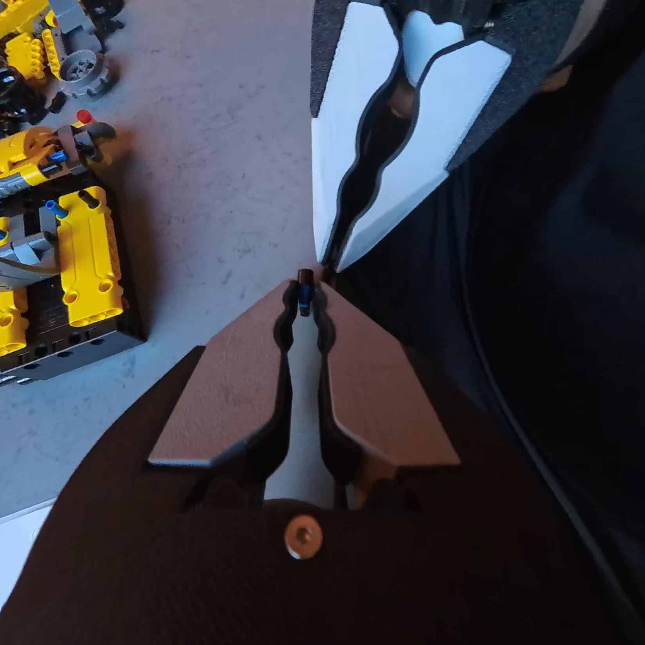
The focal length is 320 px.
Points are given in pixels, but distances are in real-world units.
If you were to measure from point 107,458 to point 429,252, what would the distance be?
0.807ft

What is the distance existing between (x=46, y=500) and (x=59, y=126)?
0.808ft

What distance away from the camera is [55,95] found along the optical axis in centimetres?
21.9

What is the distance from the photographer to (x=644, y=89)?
13.3cm

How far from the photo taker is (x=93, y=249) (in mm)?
146

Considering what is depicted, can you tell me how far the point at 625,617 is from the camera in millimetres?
178

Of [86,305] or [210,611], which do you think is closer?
[210,611]

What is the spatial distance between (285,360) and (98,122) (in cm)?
19.9

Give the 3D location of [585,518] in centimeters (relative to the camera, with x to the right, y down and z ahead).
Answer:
(14.8, 11.1, 18.9)

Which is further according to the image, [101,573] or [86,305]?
[86,305]

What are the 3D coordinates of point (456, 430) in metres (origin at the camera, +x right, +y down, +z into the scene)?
(0.030, 0.024, 0.073)

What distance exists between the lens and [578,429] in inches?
6.77

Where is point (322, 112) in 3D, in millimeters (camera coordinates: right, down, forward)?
(0, -90, 133)

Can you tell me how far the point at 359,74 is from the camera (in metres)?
0.125

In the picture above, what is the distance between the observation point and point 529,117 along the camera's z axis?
0.209 m

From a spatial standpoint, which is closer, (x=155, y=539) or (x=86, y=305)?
(x=155, y=539)

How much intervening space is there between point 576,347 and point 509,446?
122 millimetres

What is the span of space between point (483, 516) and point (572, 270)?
14.2 centimetres

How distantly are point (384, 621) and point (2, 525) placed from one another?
0.201 m

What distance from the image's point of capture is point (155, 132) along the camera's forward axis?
204 mm

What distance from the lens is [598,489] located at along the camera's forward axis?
0.594 ft
